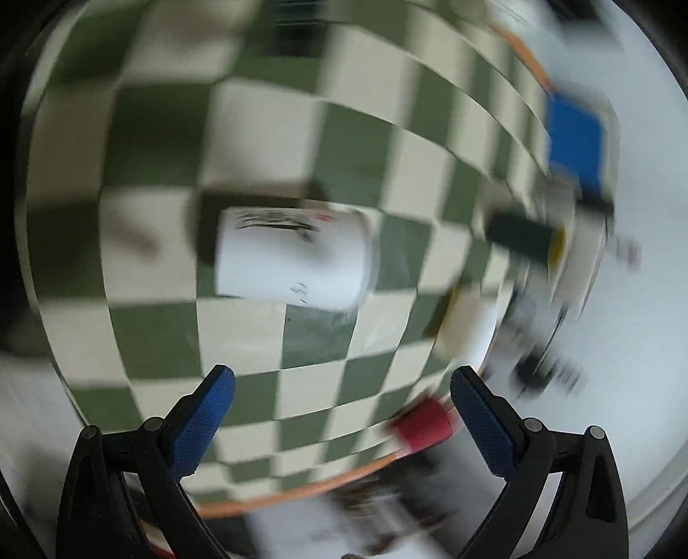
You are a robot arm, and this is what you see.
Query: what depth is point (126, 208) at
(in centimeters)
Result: 13.6
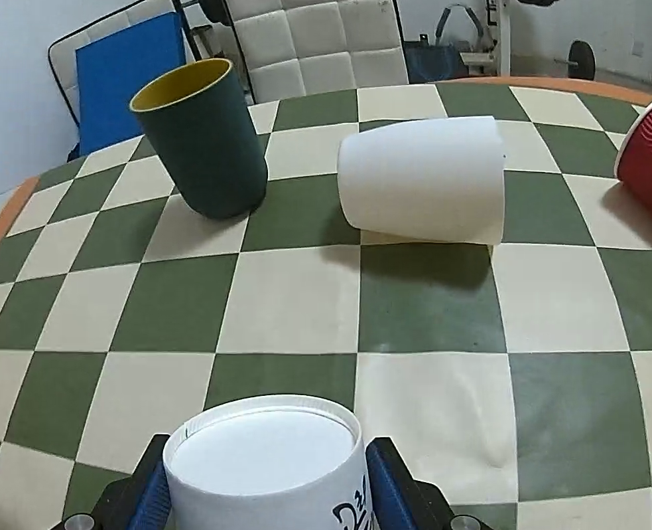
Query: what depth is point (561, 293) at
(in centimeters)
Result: 22.1
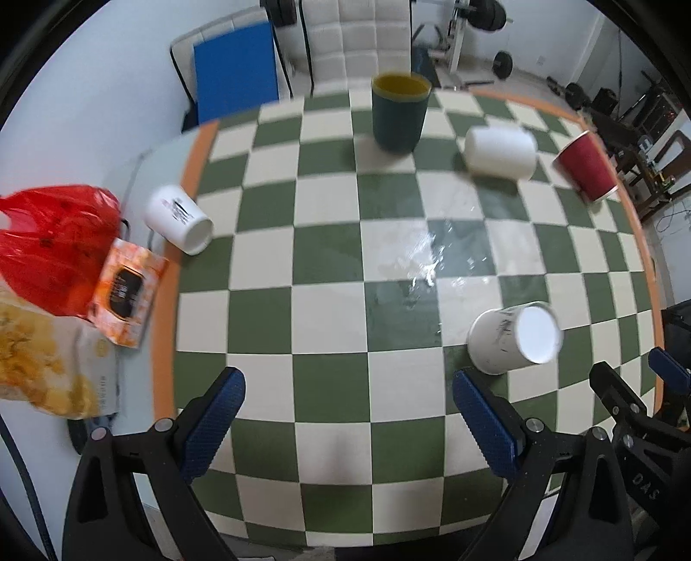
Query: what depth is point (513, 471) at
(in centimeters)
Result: 5.4
